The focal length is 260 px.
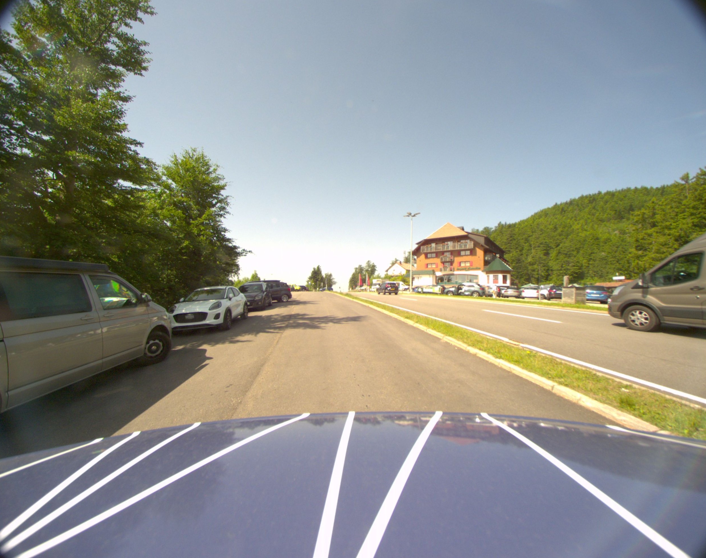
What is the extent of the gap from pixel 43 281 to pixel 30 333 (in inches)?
27.7

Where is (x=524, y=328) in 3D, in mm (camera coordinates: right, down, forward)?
(5369, 1553, 7997)

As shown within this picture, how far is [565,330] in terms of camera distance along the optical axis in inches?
301

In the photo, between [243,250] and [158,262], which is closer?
[158,262]

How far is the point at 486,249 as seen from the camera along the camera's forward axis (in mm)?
67348

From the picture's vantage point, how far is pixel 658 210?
1893 inches

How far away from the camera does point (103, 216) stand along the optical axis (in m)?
7.49

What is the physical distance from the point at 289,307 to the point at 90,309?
1231 cm

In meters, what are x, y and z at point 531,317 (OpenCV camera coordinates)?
(7.19, 1.56, 10.31)

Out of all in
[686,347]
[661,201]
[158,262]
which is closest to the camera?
[686,347]

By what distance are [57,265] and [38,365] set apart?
200 inches

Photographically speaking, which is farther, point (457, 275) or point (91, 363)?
point (457, 275)

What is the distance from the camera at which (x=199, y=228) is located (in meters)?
13.6

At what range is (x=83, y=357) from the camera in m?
3.70

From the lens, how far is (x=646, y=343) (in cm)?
601

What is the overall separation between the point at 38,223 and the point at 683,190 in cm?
7404

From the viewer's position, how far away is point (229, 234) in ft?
54.2

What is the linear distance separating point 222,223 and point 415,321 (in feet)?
43.9

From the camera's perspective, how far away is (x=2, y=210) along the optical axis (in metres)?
5.55

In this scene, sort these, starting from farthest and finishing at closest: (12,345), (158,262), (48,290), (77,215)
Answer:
(158,262)
(77,215)
(48,290)
(12,345)

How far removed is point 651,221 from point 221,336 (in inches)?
2934

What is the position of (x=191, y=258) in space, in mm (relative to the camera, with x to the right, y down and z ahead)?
(-8358, -1039, 13404)

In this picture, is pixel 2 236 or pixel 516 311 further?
pixel 516 311
